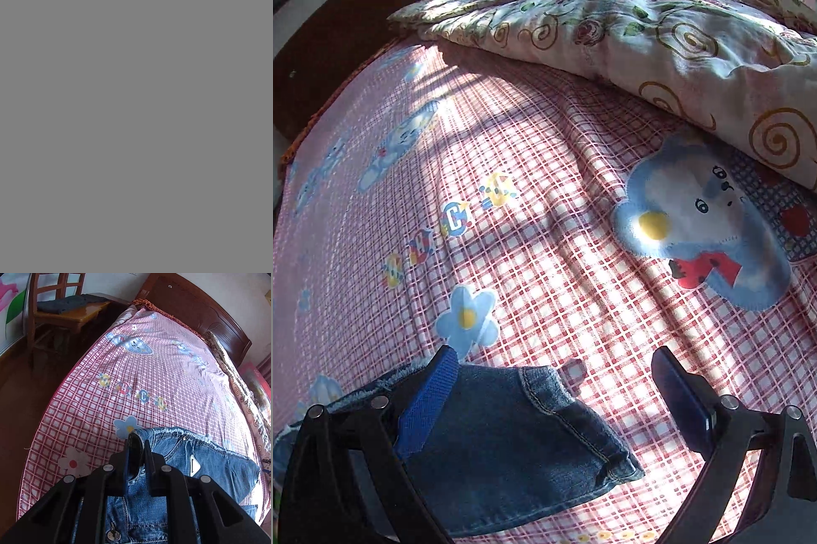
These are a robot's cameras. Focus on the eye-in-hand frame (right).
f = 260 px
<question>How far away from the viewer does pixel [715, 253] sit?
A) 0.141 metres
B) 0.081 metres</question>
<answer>A)</answer>
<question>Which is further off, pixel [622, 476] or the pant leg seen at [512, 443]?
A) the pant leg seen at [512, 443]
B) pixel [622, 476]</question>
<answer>A)</answer>
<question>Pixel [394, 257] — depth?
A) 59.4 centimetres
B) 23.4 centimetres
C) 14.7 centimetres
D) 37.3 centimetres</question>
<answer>B)</answer>
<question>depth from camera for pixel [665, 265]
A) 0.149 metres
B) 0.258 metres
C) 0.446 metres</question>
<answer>A)</answer>
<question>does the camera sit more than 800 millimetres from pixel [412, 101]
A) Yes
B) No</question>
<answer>B)</answer>
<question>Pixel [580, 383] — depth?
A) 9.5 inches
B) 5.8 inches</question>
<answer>B)</answer>
